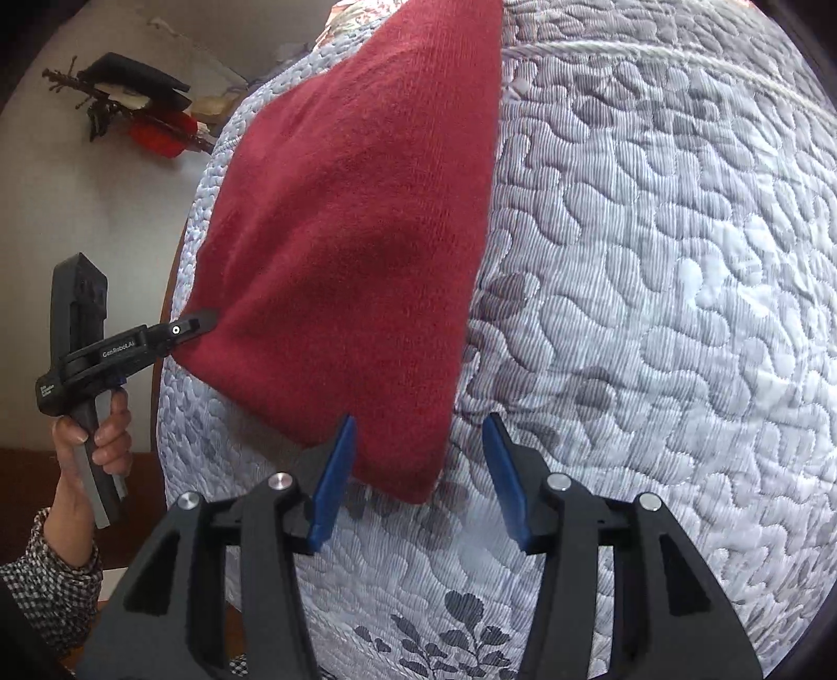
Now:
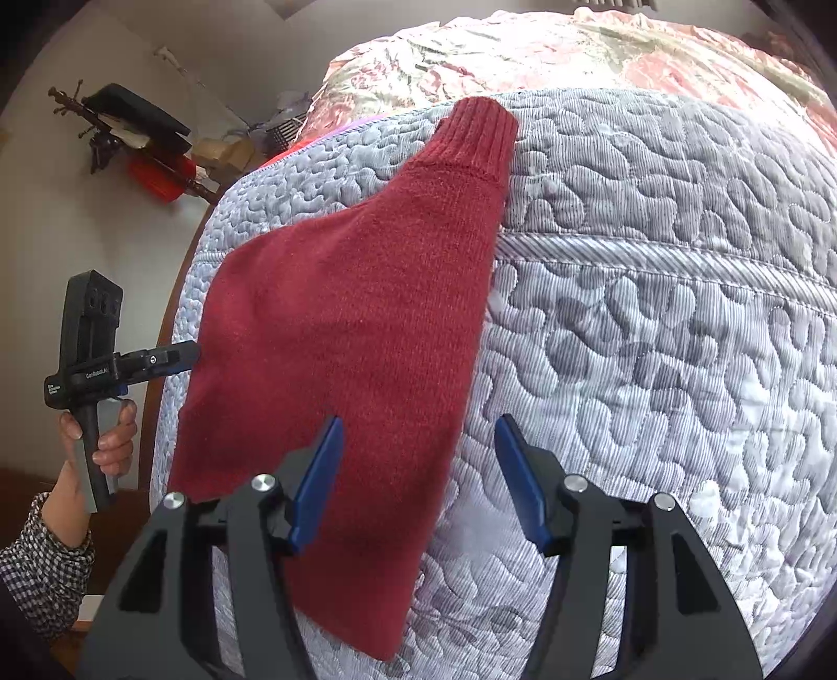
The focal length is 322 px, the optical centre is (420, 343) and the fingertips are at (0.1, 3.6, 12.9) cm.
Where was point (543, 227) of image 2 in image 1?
[553, 36]
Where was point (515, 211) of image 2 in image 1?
[527, 31]
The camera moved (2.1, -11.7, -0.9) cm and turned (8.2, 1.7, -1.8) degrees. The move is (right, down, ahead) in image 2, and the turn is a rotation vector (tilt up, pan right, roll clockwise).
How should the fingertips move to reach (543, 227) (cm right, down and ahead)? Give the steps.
Same point in image 1: (553, 36)
Lens distortion: too large to triangulate
Depth by eye: about 16.3 cm
Right of the camera: about 7.0 cm
Down from the camera: about -6.5 cm
From the fingertips = (right, down, depth) - fingertips = (7.0, -6.5, 16.3) - (0.1, 3.6, 12.9) = (6.9, -10.1, 3.4) cm
Is that point where the fingertips would close? no
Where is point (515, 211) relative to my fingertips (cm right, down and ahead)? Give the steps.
Same point in image 1: (527, 31)
Lens distortion: too large to triangulate
Depth by eye: about 17.3 cm
Right of the camera: about 5.6 cm
Down from the camera: about -7.8 cm
From the fingertips = (right, down, depth) - fingertips = (5.6, -7.8, 17.3) - (0.1, 3.6, 12.9) = (5.5, -11.4, 4.4) cm
Is that point where the fingertips would close? no
